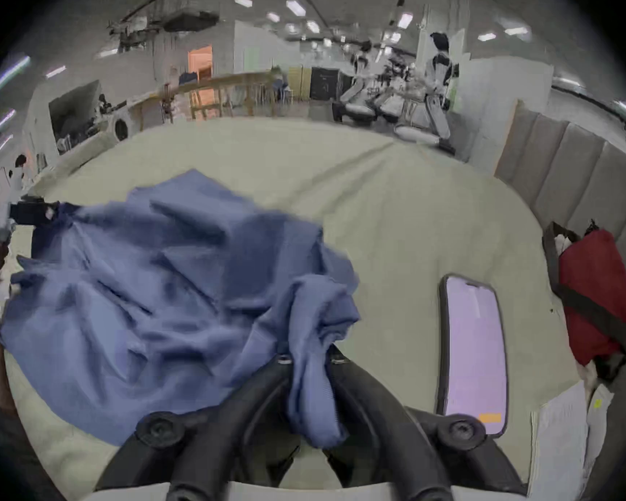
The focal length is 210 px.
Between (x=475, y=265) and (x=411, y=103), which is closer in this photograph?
(x=475, y=265)

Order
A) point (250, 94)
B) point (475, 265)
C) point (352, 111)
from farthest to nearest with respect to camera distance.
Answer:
1. point (352, 111)
2. point (250, 94)
3. point (475, 265)

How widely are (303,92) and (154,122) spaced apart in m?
5.96

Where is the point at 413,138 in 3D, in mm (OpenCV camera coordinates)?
(1008, -1136, 1733)

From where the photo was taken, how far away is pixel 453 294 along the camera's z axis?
0.556 feet

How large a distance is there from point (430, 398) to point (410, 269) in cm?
12.4

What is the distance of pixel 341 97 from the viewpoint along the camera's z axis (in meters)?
2.83

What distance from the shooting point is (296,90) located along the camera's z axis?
19.101 ft

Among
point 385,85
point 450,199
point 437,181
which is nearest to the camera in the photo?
point 450,199

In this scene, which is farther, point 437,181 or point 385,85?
point 385,85

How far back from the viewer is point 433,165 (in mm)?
479

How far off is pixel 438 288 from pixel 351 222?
4.85 inches

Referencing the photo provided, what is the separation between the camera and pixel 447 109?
1.53 meters

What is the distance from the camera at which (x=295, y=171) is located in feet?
1.10

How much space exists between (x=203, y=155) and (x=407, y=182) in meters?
0.44

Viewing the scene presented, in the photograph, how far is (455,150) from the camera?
5.380ft

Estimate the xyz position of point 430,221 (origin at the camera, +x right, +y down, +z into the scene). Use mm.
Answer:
(167, -42, 261)

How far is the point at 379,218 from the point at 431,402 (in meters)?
0.21

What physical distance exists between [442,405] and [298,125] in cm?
82.4

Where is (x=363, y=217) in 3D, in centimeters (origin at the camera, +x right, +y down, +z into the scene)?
(6.3, -4.1, 25.1)

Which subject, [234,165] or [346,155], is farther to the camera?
[346,155]

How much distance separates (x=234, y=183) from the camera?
0.29 meters

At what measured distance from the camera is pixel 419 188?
1.115 feet
